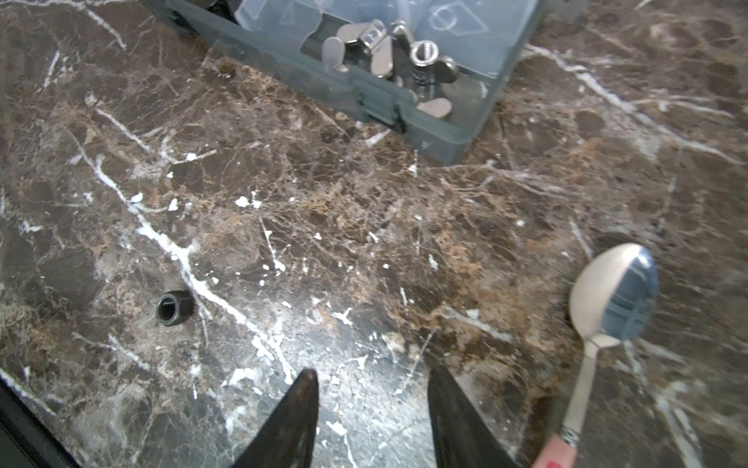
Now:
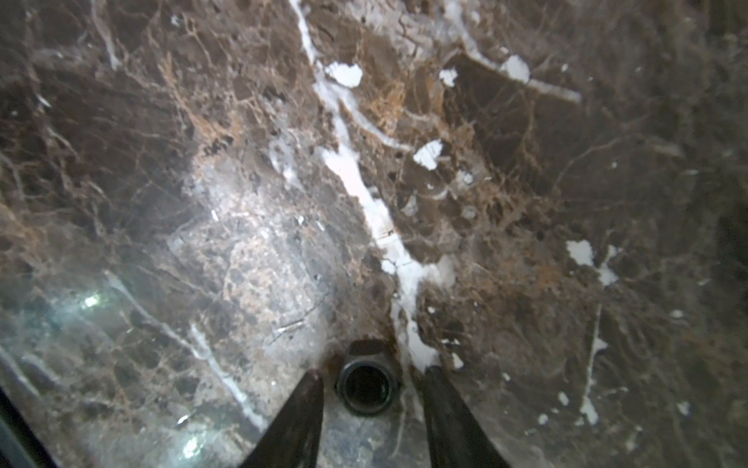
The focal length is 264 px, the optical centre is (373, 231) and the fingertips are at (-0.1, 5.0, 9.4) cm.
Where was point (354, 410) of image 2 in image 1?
[165, 324]
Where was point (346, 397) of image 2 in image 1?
[162, 319]
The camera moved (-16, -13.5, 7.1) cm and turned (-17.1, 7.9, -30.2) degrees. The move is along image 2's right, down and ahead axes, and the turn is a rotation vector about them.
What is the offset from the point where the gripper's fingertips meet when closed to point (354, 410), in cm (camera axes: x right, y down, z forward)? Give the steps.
Same point in image 1: (165, 324)
Lens distortion: small
Without the rotation = (165, 324) rotated by (17.1, -7.9, 30.2) degrees = (98, 110)
Shift in y = 110 - 410 = -300 px
Pixels from centre = 110 - 231 = -121 px
Depth = (focal length * move down - pixels from centre * move ahead) / shift = (264 * (-13.5) - (-121) * 7.1) / (-300) = (-3564 - (-859.1)) / (-300) = -2704.9 / (-300) = 9.0 cm
Right of the camera: about -0.7 cm
Down from the camera: about 5.7 cm
From the fingertips = (right, down, depth) - fingertips = (-0.7, 5.7, 9.0) - (-0.1, 5.0, 9.4) = (-0.6, 0.7, -0.4) cm
Between the fingers? yes
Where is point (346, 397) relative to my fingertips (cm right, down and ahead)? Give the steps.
Same point in image 1: (162, 319)
Lens distortion: small
Without the rotation = (162, 319) rotated by (17.1, -7.9, 30.2) degrees = (96, 103)
Shift in y = 103 - 397 = -294 px
Pixels from centre = 103 - 231 = -128 px
Depth = (focal length * move down - pixels from centre * move ahead) / shift = (264 * (-13.5) - (-128) * 7.1) / (-294) = (-3564 - (-908.8)) / (-294) = -2655.2 / (-294) = 9.0 cm
Right of the camera: about -1.0 cm
Down from the camera: about 5.3 cm
From the fingertips = (right, down, depth) - fingertips = (-1.0, 5.3, 9.0) - (-0.1, 5.0, 9.4) = (-0.9, 0.3, -0.4) cm
Between the fingers? yes
